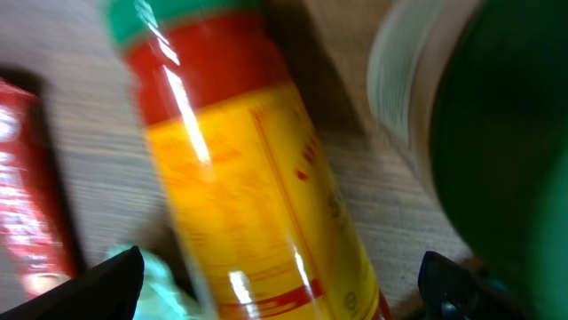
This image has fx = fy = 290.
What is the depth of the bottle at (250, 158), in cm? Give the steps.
True size ≈ 4.2 cm
Edges: (165, 191), (315, 134)
Size in pixels = √((315 − 165)² + (191 − 134)²) = 160 px
Depth = focal length × true size ÷ size in pixels = 290 × 4.2 ÷ 160 = 7.6 cm
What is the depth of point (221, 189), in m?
0.067
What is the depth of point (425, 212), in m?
0.121
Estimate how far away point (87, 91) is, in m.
0.114
